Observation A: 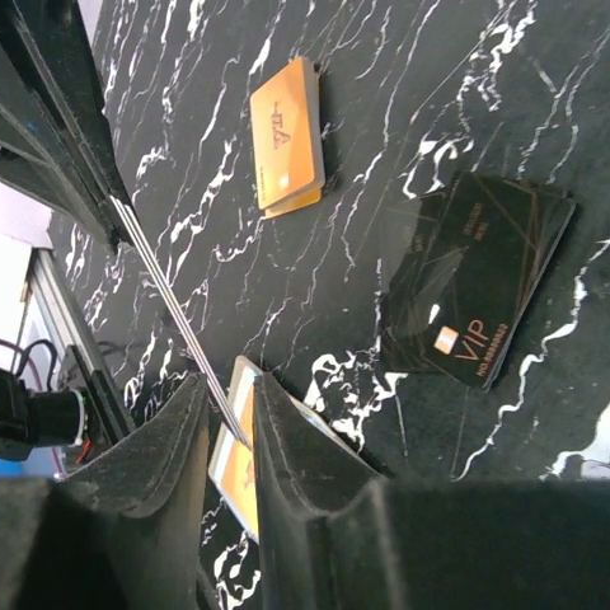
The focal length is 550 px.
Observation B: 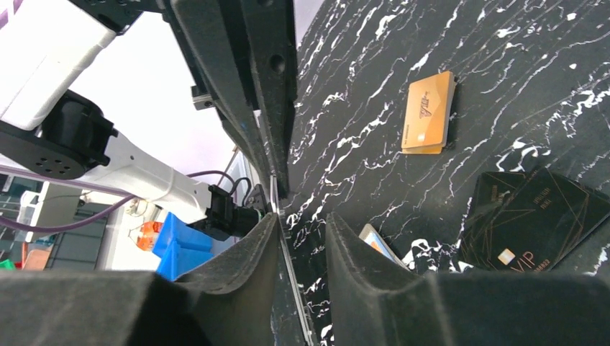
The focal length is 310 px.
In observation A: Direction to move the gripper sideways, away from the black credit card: left.
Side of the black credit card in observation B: right.
